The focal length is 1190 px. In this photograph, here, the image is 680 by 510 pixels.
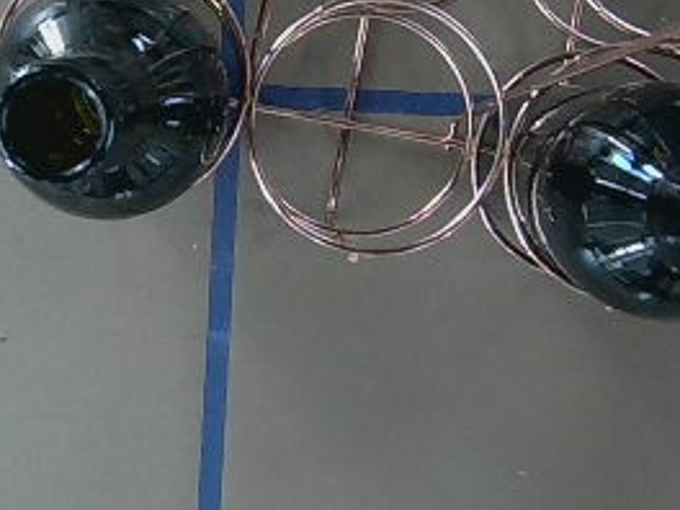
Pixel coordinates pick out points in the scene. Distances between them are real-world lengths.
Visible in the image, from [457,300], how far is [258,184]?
0.098 metres

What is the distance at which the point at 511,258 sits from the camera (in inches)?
20.36

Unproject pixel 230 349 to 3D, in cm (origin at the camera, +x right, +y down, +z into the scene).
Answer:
(-4.7, 4.0, 51.3)

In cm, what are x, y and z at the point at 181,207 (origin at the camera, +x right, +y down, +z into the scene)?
(-6.8, -2.0, 50.4)

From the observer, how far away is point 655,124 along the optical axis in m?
0.349

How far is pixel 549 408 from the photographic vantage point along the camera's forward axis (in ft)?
1.729

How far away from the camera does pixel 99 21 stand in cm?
33.0

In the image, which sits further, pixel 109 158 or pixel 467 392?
pixel 467 392

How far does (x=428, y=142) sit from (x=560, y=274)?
0.403 feet

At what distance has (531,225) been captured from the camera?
15.99 inches

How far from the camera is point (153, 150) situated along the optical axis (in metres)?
0.320

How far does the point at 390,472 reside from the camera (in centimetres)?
52.5

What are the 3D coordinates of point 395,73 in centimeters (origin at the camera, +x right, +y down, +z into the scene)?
(2.3, -7.7, 50.3)

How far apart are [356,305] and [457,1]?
13.6 cm

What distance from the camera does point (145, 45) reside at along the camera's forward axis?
1.079 feet

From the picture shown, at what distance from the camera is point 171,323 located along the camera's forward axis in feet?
1.673

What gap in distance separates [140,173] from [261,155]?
0.183 m

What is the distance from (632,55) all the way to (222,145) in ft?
0.712

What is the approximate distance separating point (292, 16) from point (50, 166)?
0.873 feet
